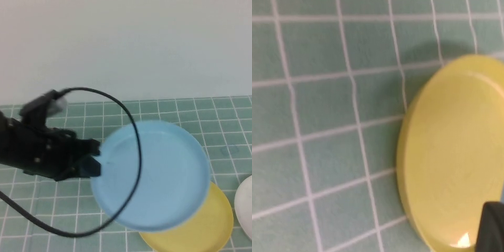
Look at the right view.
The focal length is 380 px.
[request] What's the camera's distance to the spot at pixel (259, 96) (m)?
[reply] Close to 0.254 meters.
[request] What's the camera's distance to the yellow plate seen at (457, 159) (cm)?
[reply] It's about 34.7 centimeters away.
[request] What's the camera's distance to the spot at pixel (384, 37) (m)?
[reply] I'd say 0.309 meters.
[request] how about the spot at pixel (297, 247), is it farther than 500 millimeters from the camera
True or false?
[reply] False
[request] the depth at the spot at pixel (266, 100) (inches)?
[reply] The camera is 10.1 inches from the spot at pixel (266, 100).
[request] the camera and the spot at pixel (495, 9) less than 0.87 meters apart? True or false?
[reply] True
